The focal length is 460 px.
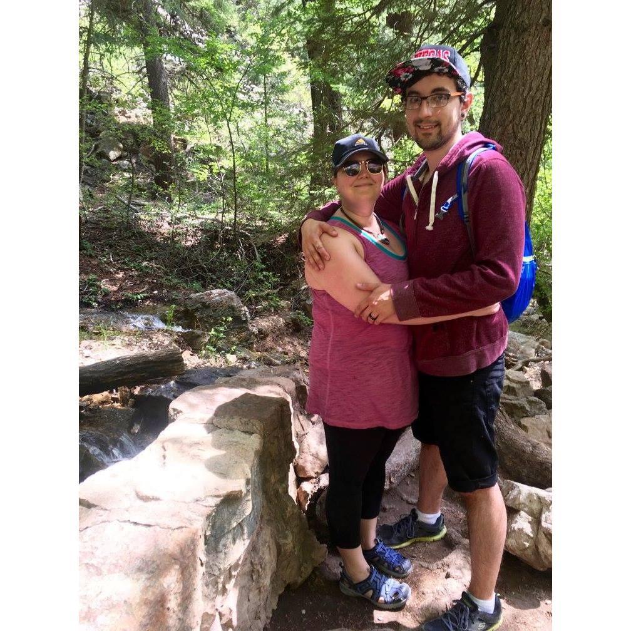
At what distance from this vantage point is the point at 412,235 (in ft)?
6.73

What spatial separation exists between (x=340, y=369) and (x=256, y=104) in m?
8.19

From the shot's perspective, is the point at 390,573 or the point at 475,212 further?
the point at 390,573

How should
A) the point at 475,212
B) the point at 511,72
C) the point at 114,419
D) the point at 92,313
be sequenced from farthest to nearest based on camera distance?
the point at 92,313
the point at 114,419
the point at 511,72
the point at 475,212

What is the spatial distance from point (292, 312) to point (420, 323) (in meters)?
6.06

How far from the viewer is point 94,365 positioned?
4695 mm

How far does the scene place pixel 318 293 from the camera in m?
2.06

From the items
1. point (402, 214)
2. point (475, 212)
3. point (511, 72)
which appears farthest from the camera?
point (511, 72)

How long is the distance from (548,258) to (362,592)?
5.04 m

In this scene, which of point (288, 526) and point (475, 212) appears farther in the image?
point (288, 526)

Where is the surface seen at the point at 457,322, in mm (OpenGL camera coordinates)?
(600, -28, -1951)

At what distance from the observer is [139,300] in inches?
306

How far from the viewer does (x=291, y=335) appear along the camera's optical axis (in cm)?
740

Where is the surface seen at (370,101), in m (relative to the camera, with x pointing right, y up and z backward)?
(0.61, 2.38, -5.12)

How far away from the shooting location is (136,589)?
1.33 meters

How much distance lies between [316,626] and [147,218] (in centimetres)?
974

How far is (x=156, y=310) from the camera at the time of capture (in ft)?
24.4

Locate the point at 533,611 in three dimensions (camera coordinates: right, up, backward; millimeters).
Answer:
(1149, -1558, -2428)

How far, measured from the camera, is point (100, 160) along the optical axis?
40.2 ft

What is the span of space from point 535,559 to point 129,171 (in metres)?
12.5

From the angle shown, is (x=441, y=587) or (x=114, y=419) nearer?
(x=441, y=587)

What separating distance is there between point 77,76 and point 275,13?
6.62 metres

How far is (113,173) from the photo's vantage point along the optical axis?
39.8 ft
